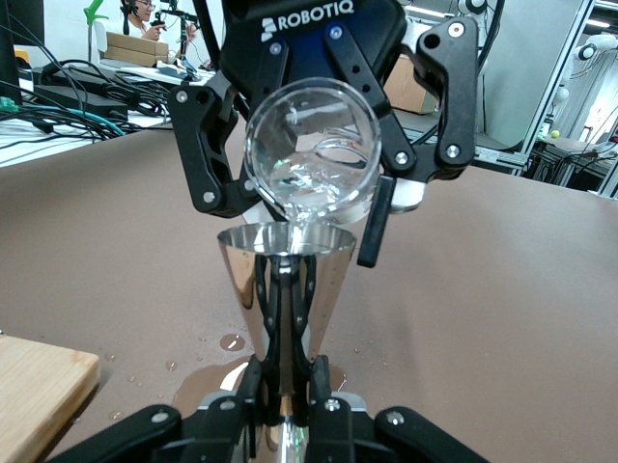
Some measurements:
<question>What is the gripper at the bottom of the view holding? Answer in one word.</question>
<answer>Jigger</answer>
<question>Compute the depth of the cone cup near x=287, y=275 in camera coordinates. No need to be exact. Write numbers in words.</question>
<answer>eleven centimetres</answer>
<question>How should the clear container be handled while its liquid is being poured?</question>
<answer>Tilt it slowly and steadily</answer>
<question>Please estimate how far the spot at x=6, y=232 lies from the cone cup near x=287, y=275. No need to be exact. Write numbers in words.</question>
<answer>thirty-four centimetres</answer>
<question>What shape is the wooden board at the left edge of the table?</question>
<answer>The visible part is a flat slab with straight edges and a rounded corner.</answer>
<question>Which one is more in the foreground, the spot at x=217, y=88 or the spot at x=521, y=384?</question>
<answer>the spot at x=217, y=88</answer>
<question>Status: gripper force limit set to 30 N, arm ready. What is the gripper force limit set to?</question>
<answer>30 N</answer>
